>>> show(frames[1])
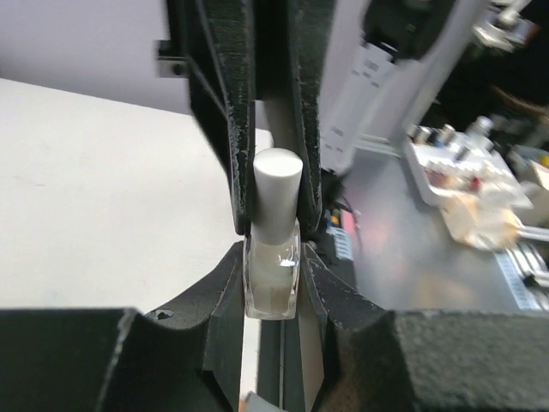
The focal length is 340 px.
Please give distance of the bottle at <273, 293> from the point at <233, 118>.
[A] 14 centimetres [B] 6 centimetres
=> [B] 6 centimetres
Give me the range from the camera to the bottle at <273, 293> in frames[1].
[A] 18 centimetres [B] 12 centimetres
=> [B] 12 centimetres
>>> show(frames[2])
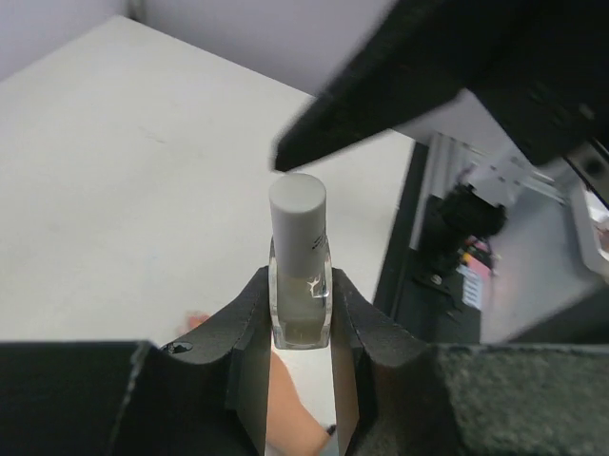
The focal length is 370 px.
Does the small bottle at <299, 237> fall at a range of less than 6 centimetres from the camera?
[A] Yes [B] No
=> [B] No
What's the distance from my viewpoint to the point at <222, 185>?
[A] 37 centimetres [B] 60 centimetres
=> [B] 60 centimetres
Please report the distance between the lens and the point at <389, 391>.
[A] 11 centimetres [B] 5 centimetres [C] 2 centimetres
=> [B] 5 centimetres
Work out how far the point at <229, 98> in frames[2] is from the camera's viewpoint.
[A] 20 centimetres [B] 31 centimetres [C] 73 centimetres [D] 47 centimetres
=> [C] 73 centimetres
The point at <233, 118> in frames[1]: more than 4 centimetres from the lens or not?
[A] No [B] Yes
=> [B] Yes
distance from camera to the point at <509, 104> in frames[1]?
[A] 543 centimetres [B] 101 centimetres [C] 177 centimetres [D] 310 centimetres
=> [C] 177 centimetres
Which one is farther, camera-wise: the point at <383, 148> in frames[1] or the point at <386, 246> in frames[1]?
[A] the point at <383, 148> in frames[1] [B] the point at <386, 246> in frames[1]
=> [A] the point at <383, 148> in frames[1]
